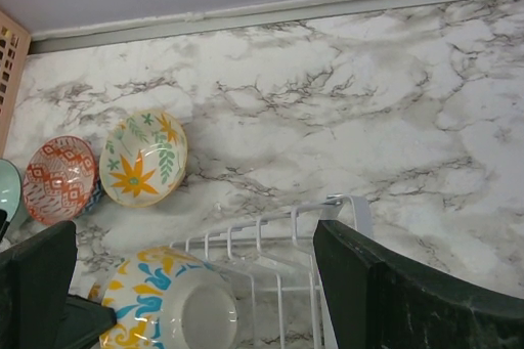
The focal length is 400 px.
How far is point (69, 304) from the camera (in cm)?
29.1
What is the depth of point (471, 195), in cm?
39.5
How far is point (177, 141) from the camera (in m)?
0.51
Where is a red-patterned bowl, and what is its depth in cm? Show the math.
Pixel: (60, 179)
Endpoints: (39, 221), (79, 140)
Size in pixels = √((79 − 39)² + (221 − 140)²) = 90 px
Physical size ≈ 11.8 cm
Distance = focal length × physical size / size in pixels = 400 × 11.8 / 90 = 52.4 cm
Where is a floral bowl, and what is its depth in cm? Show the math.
Pixel: (169, 344)
Endpoints: (114, 326), (236, 326)
Size in pixels = 236 − 114 = 122 px
Physical size ≈ 9.0 cm
Distance = focal length × physical size / size in pixels = 400 × 9.0 / 122 = 29.5 cm
